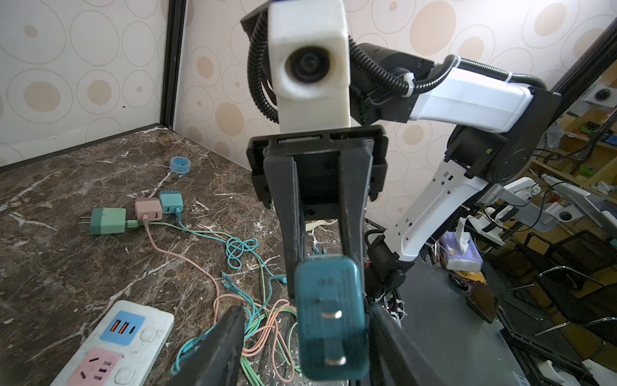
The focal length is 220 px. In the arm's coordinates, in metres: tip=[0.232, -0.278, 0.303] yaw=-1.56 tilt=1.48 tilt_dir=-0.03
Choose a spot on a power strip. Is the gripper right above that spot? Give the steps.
Power strip: pixel (114, 358)
Where the gripper would land: (303, 318)
Error right in the image ≈ -0.131 m
Error up in the image ≈ 0.066 m, after correcting for the viewing angle (in raw pixels, the point is below the landing spot)
Image right, in the arm's axes = (cos(yaw), sin(yaw)) = (cos(-1.56), sin(-1.56)) = (0.011, -1.000)
Image up, in the arm's axes = (-sin(yaw), cos(yaw)) = (1.000, 0.011)
Move = error right * image right + error up * image up = -0.131 * (0.011, -1.000) + 0.066 * (1.000, 0.011) = (0.065, 0.132) m
New position = tip + move = (0.232, -0.278) + (0.065, 0.132) = (0.297, -0.146) m
Length of the move = sqrt(0.065^2 + 0.132^2) = 0.147 m
Lined up (within 0.02 m)? 0.147 >= 0.02, so no
